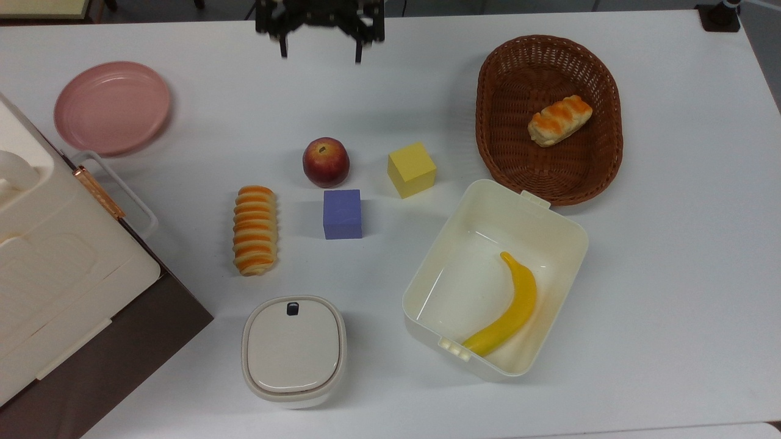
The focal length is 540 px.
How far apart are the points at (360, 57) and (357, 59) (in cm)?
0.6
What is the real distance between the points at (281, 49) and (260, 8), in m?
0.07
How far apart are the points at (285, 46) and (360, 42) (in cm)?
9.3
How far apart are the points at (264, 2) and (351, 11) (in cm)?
9.4
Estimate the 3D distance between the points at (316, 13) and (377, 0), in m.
0.07
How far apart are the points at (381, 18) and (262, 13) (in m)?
0.13
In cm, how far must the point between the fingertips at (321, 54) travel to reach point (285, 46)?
4.7
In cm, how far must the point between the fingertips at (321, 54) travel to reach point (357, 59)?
4.8
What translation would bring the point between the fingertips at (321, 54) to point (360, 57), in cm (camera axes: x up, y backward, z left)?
-0.5, 0.4, -5.1
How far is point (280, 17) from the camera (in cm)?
64.0
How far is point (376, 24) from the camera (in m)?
0.62
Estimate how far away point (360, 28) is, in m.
0.66
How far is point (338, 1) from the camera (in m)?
0.56
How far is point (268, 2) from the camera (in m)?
0.60
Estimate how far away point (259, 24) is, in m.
0.62
